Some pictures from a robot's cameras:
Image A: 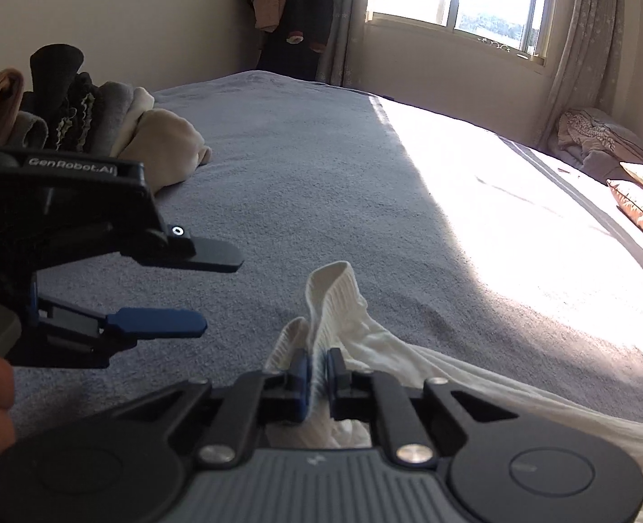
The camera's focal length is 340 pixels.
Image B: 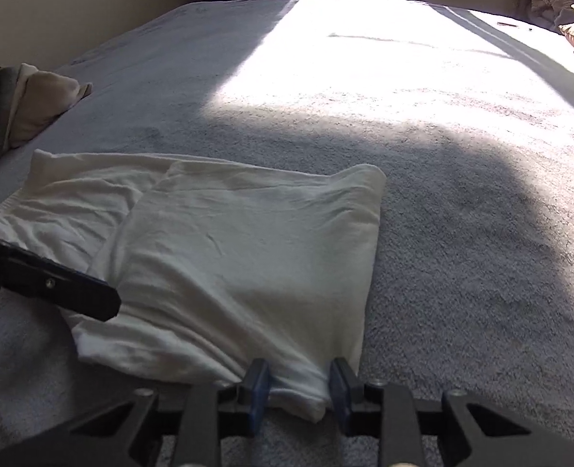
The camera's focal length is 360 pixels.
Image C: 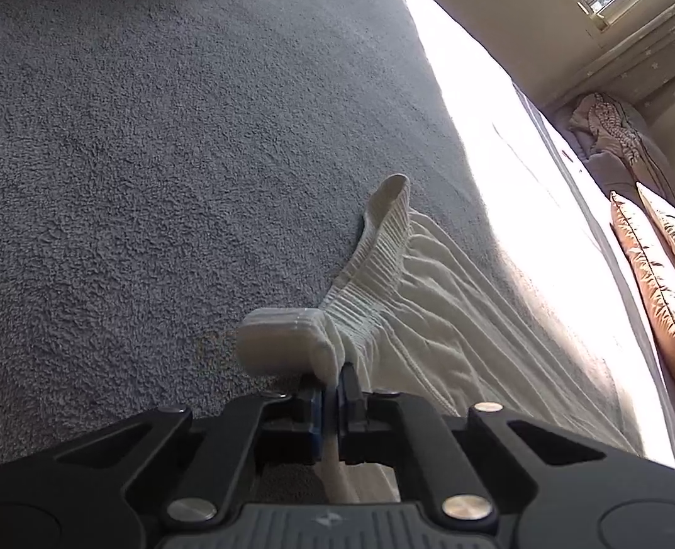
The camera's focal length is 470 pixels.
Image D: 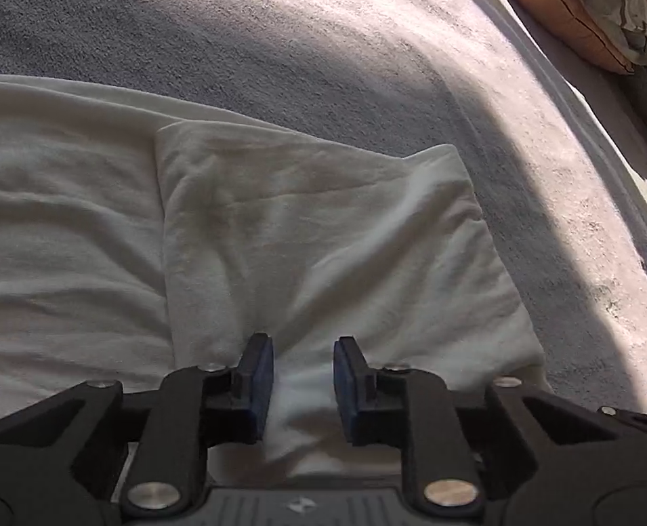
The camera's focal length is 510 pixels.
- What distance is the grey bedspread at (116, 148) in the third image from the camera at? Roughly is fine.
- The grey bedspread at (116, 148) in the third image sits about 0.2m away.
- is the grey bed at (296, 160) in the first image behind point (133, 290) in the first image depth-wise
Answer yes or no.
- Yes.
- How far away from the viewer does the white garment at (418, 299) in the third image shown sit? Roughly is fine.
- Its depth is about 0.3m.
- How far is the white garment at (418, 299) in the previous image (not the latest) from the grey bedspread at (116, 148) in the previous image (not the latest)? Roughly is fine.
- I'd say 0.2m.
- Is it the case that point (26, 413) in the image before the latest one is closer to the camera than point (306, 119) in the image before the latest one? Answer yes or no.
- Yes.
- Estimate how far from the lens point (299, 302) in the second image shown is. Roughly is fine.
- Its depth is about 0.2m.
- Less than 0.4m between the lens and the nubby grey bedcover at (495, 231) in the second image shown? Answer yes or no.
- Yes.
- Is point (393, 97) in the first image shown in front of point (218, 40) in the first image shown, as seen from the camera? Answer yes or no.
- No.
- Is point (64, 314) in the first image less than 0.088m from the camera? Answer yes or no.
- No.
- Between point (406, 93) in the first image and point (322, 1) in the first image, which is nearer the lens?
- Point (322, 1) in the first image sits closer.
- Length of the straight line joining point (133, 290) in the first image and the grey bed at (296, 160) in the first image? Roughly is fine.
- Roughly 0.3m in a straight line.
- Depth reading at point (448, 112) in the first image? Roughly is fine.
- Looks like 2.0m.
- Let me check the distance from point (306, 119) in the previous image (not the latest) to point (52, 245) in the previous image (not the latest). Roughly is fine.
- Close to 0.2m.
